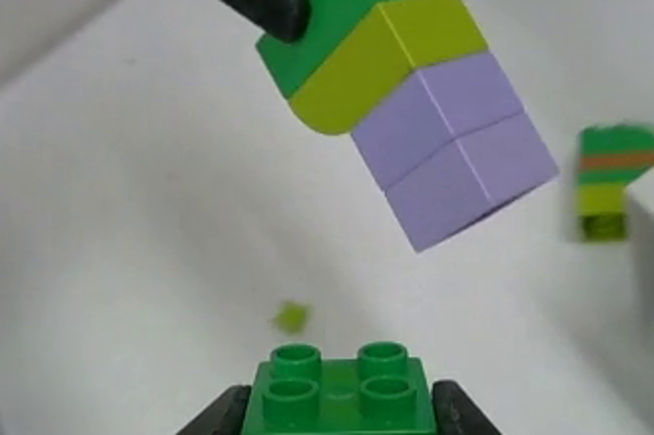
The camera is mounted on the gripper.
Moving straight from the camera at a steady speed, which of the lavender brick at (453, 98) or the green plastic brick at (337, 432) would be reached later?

the lavender brick

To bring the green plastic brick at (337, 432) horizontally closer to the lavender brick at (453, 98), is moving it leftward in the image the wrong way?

yes

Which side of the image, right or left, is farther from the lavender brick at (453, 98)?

left

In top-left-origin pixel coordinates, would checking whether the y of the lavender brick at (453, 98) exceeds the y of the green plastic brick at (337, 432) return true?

no

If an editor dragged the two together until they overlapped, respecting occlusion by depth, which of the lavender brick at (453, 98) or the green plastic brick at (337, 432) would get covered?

the lavender brick

